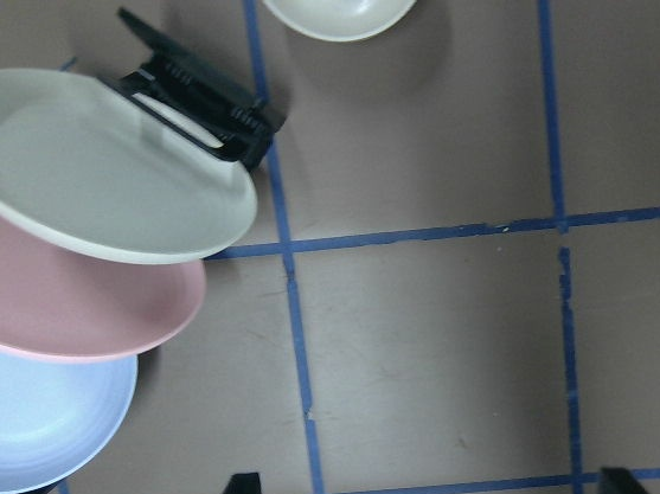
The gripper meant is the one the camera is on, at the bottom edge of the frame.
In this image, how far are the gripper's fingertips from the plate at (101, 180)? I need it in mm. Use a full sentence. The plate at (101, 180) lies roughly 342 mm from the fingertips.
